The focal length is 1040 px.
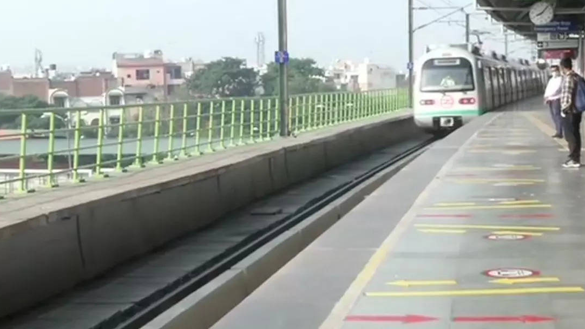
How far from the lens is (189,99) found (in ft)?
68.9

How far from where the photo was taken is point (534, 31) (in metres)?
44.5

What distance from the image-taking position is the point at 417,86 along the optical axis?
37.3 metres

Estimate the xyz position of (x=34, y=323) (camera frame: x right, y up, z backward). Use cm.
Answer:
(-235, -145, -948)

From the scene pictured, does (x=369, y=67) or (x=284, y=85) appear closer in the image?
(x=284, y=85)

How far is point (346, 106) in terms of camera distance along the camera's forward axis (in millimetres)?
40645

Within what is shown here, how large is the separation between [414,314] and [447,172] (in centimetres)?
1123

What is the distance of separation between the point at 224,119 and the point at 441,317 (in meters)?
17.3

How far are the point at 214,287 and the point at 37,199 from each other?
3.45 m

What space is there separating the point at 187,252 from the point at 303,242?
1814mm

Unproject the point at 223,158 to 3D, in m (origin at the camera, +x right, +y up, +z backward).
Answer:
(-1.34, 0.12, -20.38)

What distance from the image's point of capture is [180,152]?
69.4 ft

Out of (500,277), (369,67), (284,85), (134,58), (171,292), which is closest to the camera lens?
(500,277)

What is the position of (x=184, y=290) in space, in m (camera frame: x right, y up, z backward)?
(-1.20, -1.40, -11.60)

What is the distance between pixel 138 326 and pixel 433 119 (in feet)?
93.5

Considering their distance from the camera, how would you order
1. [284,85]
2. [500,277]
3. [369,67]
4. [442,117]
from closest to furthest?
[500,277] < [284,85] < [442,117] < [369,67]

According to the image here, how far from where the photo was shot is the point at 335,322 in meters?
7.16

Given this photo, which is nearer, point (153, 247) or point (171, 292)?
point (171, 292)

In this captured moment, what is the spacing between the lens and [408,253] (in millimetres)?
9938

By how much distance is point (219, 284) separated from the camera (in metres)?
10.4

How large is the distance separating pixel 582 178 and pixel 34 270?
9009 millimetres

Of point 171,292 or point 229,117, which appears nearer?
point 171,292

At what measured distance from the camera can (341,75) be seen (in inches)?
2996
